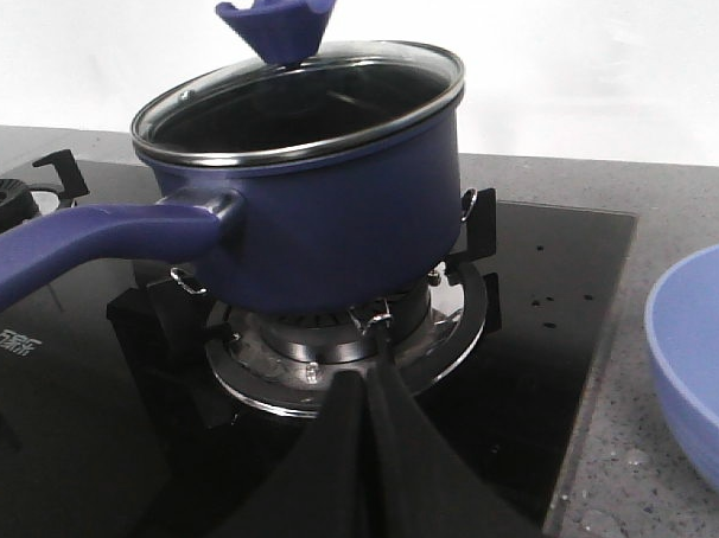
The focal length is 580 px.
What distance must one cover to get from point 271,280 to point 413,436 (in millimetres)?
190

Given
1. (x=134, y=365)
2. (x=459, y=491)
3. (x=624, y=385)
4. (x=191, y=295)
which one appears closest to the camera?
(x=459, y=491)

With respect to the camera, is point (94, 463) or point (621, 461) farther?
point (94, 463)

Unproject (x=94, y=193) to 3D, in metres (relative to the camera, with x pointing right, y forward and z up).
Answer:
(-0.288, 0.637, 0.082)

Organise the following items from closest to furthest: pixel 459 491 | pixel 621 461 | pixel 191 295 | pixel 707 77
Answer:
pixel 459 491
pixel 621 461
pixel 191 295
pixel 707 77

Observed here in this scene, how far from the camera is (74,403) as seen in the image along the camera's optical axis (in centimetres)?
35.5

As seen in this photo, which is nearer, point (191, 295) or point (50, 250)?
point (50, 250)

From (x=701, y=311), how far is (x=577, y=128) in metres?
0.291

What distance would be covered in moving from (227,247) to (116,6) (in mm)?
529

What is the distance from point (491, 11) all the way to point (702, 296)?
325mm

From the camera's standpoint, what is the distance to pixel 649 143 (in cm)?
49.4

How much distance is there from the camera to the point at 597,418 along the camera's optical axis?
0.287 meters

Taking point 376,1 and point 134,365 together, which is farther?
point 376,1

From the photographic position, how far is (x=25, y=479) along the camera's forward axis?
1.015 ft

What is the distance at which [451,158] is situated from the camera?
0.285 m

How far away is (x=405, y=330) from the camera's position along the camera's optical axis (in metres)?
0.333

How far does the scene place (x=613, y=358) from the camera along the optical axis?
0.319 metres

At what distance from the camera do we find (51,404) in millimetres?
358

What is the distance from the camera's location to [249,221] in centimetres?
25.1

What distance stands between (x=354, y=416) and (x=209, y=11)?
1.949ft

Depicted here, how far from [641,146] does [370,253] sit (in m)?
0.348

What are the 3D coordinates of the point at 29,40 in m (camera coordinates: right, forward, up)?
(-0.444, 0.786, 0.307)

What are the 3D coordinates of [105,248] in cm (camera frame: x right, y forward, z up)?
(-8.5, 19.7, 0.7)
